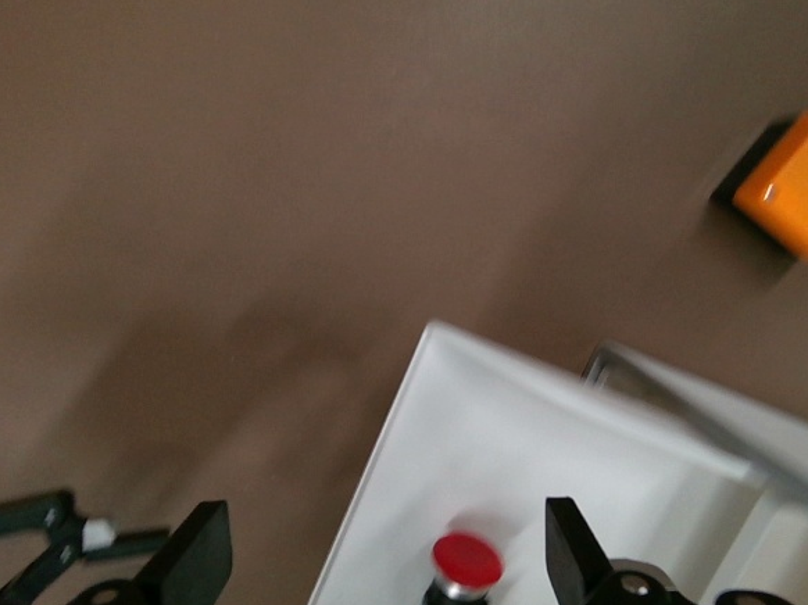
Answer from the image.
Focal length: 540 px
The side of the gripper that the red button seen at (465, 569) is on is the right.
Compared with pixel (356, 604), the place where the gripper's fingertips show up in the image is higher.
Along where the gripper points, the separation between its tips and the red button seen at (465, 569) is 129 millimeters.
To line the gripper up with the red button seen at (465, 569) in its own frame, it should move 36 millimeters right and 102 millimeters down.
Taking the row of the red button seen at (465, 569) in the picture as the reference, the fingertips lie above it.
